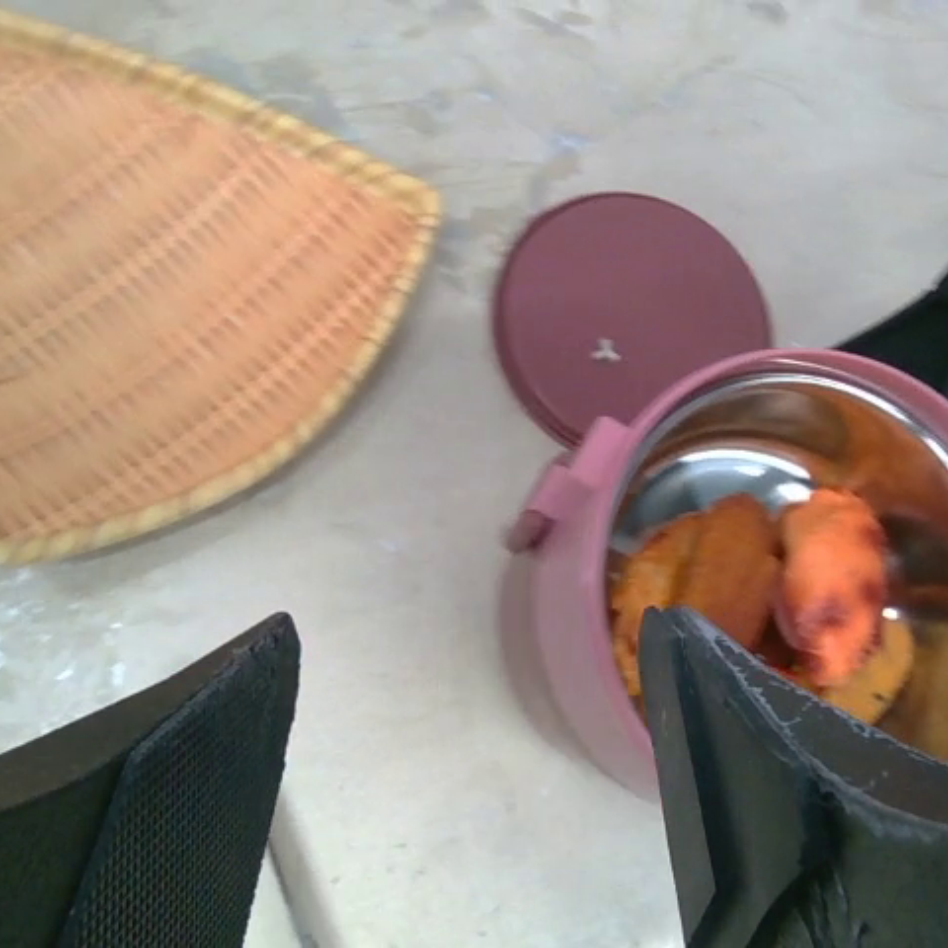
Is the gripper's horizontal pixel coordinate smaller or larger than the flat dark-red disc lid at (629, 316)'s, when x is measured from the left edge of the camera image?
Smaller.
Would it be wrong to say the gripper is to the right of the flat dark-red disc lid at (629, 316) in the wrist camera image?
Yes.
